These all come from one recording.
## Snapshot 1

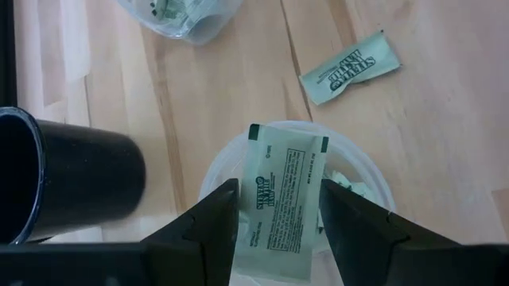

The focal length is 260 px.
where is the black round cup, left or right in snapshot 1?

Left.

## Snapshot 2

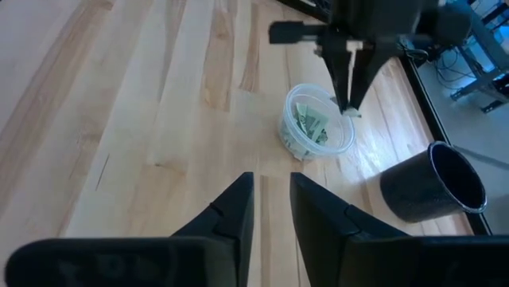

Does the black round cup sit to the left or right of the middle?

Right.

